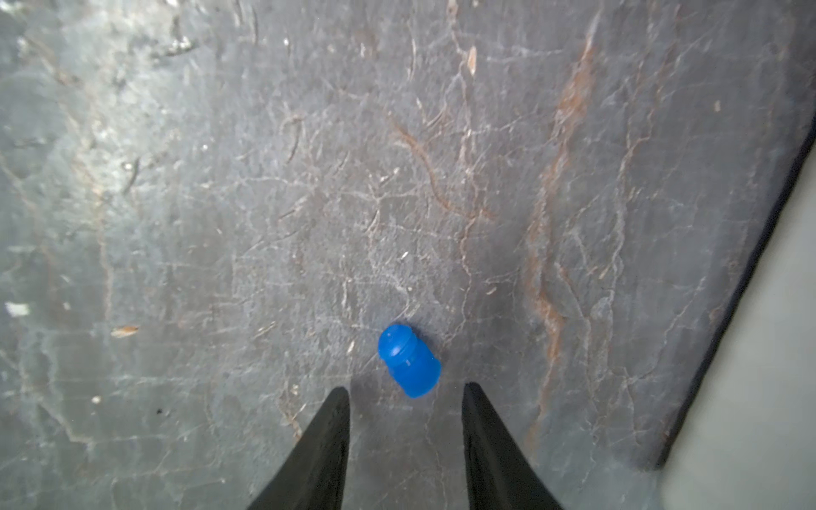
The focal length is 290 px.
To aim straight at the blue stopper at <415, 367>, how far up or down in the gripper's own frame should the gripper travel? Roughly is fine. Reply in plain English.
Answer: Just 0.01 meters up.
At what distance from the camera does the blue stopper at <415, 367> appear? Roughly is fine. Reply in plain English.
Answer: Depth: 0.10 meters.
